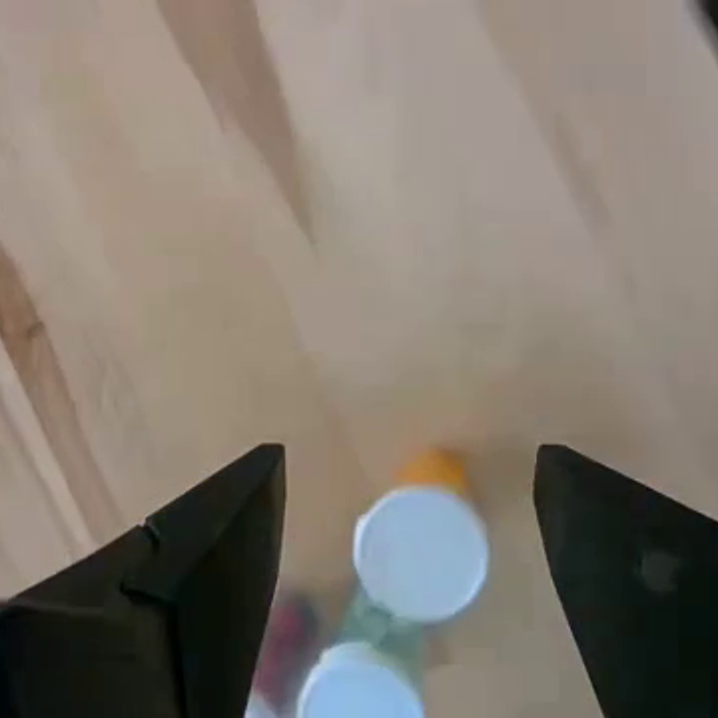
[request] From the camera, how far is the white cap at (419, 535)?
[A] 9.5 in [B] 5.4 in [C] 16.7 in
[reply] [B]
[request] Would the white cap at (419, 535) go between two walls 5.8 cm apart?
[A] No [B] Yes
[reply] [B]
